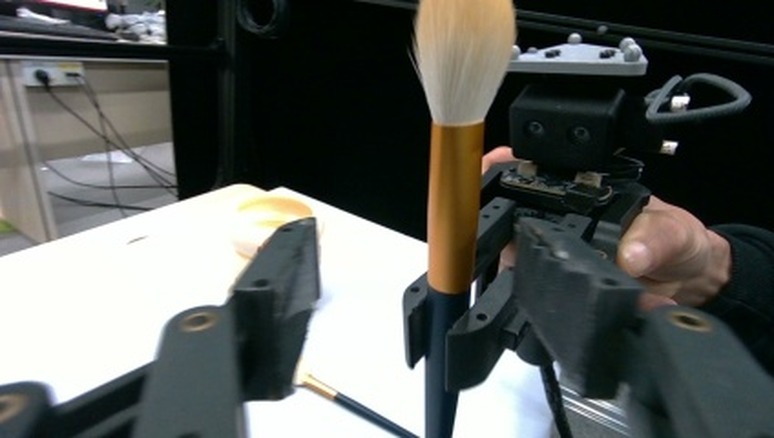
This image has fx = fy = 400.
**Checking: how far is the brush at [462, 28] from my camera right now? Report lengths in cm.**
Roughly 8 centimetres

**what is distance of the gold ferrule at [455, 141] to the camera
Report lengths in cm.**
Roughly 10 centimetres

